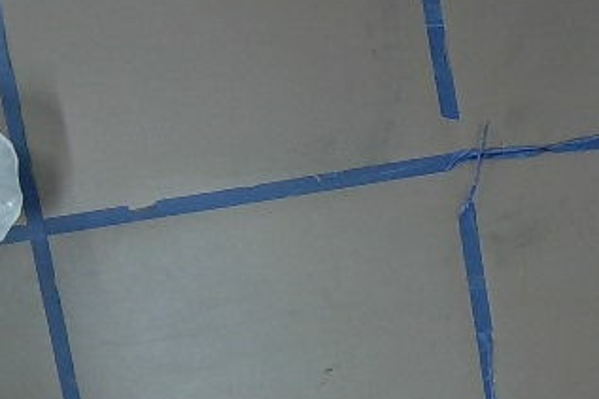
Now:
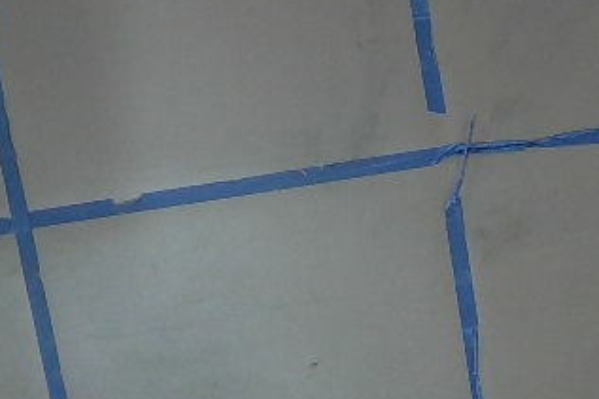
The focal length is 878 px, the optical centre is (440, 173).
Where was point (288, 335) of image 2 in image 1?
[302, 341]
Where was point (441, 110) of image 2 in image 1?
[454, 116]
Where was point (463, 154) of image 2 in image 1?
[477, 159]
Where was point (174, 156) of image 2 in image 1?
[189, 162]
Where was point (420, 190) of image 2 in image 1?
[434, 195]
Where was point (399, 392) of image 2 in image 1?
[414, 397]
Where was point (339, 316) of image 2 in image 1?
[353, 322]
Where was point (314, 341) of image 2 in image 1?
[329, 347]
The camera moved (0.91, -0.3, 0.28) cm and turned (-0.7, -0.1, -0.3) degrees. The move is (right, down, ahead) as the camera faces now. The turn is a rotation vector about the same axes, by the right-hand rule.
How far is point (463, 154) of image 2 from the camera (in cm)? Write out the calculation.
In image 1: (477, 159)
Lens distortion: small
Without the rotation = (477, 159) rotated by (0.7, 0.1, 0.3) degrees = (479, 148)
Parallax in x = 479 − 463 = 16 px
Pixels from centre = 479 − 440 = 39 px
Depth = (focal length × move right − pixels from centre × move ahead) ÷ parallax = (878 × 0.91 − 39 × 0.28) ÷ 16 = (798.98 − 10.92) ÷ 16 = 788.06 ÷ 16 = 49.3 cm
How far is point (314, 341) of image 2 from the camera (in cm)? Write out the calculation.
In image 1: (329, 347)
Lens distortion: small
Without the rotation = (329, 347) rotated by (0.7, 0.1, 0.3) degrees = (330, 335)
Parallax in x = 330 − 314 = 16 px
Pixels from centre = 330 − 440 = -110 px
Depth = (focal length × move right − pixels from centre × move ahead) ÷ parallax = (878 × 0.91 − (-110) × 0.28) ÷ 16 = (798.98 − (-30.8)) ÷ 16 = 829.78 ÷ 16 = 51.9 cm
